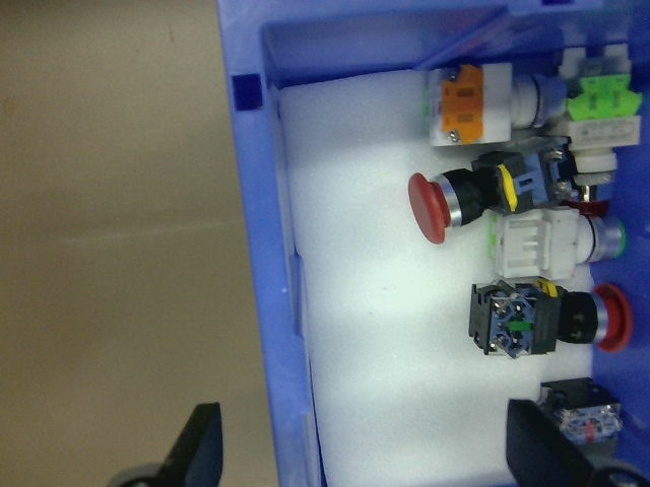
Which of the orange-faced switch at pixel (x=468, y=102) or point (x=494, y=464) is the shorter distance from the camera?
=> the orange-faced switch at pixel (x=468, y=102)
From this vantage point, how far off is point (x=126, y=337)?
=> approximately 292 mm
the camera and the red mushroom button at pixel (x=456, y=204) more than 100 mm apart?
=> yep
